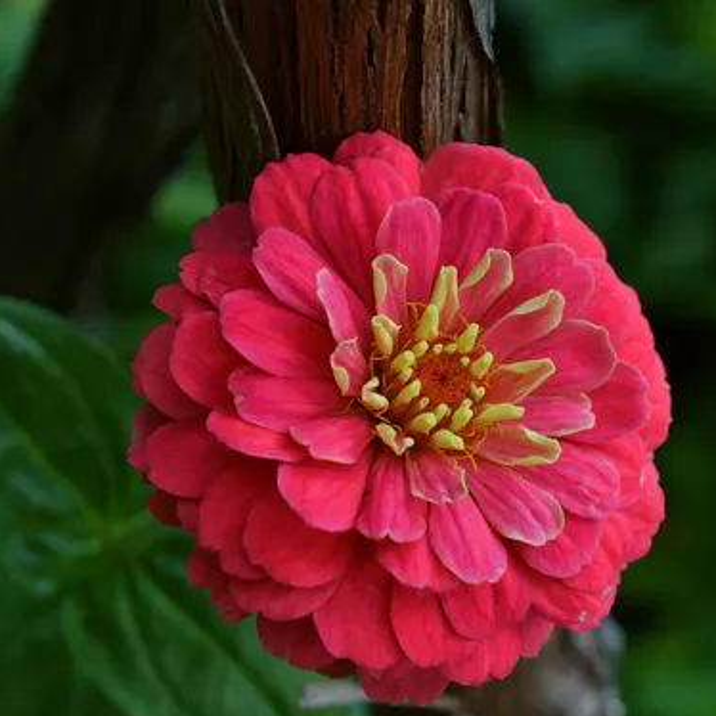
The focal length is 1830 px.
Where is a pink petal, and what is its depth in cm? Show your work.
Location: (355, 217)
Opposite edges: (347, 282), (362, 159)
Apparent span = √((362 - 347)² + (282 - 159)²) = 124 px
Actual span ≈ 1.7 cm
Depth = focal length · actual span / apparent span = 1830 · 1.7 / 124 = 25.1 cm
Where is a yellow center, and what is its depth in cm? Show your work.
Location: (431, 378)
Opposite edges: (441, 270), (443, 452)
Apparent span = √((443 - 441)² + (452 - 270)²) = 182 px
Actual span ≈ 2.6 cm
Depth = focal length · actual span / apparent span = 1830 · 2.6 / 182 = 26.1 cm
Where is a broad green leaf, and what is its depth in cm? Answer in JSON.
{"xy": [54, 393], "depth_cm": 32.0}
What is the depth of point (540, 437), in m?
0.26
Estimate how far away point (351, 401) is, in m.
0.26
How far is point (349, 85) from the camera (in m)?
0.26
